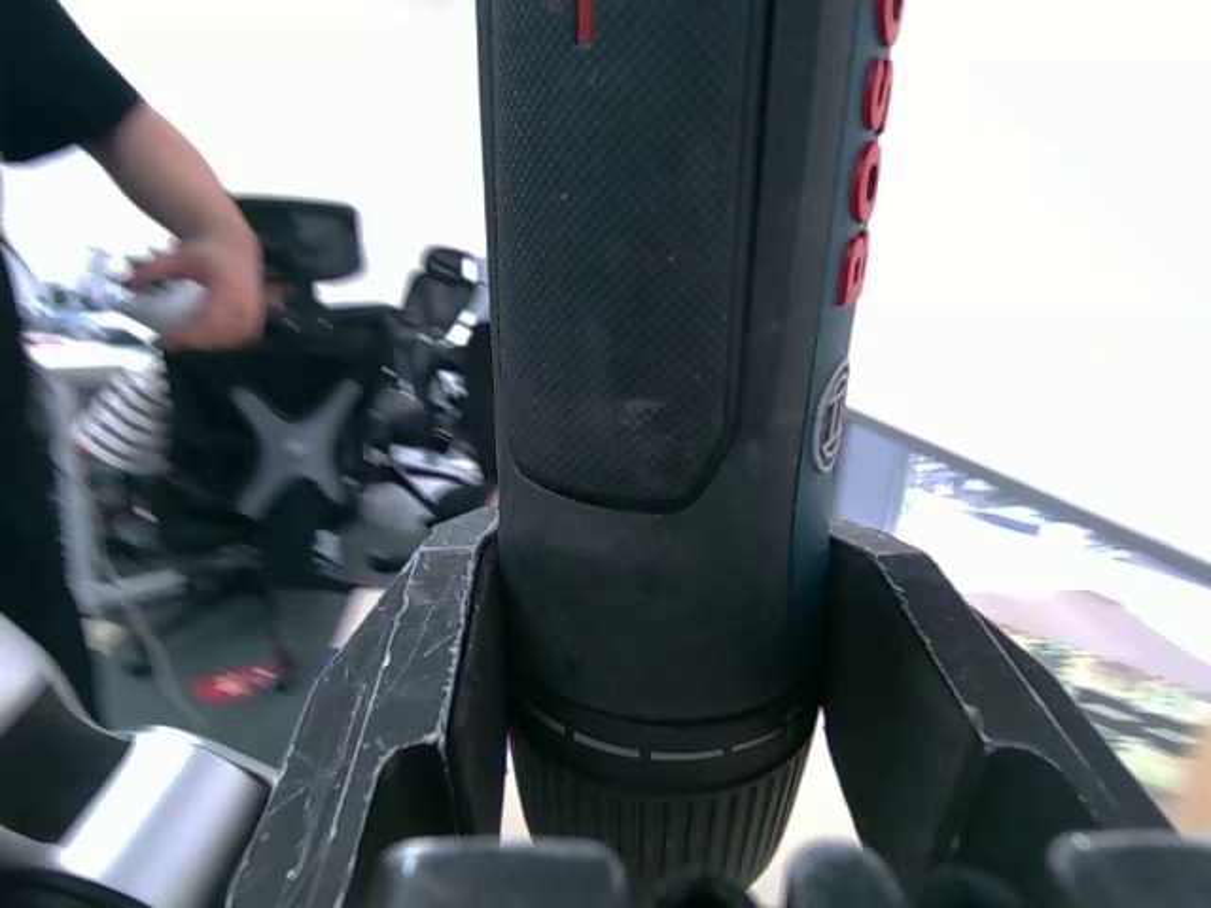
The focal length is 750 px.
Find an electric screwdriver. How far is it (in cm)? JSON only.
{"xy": [684, 146], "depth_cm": 5.6}
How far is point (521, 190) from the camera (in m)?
0.062
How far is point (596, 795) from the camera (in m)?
0.081
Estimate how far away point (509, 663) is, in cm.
8.1
